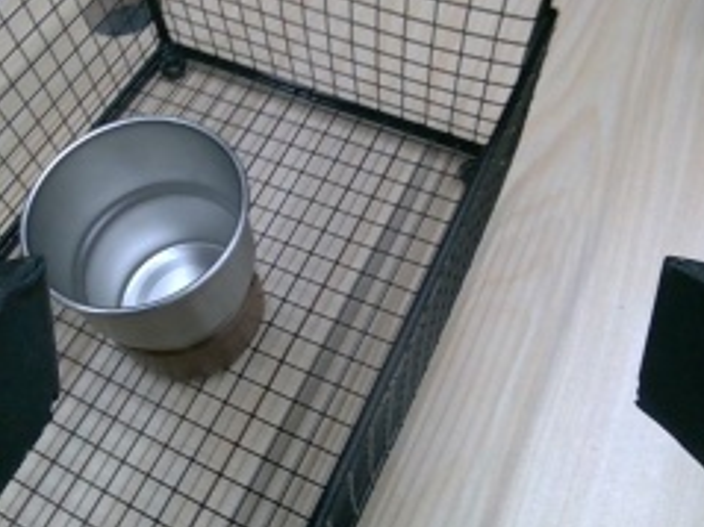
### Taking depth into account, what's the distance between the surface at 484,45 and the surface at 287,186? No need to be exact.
15 cm

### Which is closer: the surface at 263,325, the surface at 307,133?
the surface at 263,325

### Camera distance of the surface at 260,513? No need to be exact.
25 cm

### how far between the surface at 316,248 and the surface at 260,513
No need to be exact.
12 cm

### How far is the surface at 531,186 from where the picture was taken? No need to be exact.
33 cm

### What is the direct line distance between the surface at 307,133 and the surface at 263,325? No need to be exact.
11 cm

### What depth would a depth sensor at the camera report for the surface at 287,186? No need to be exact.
32 cm

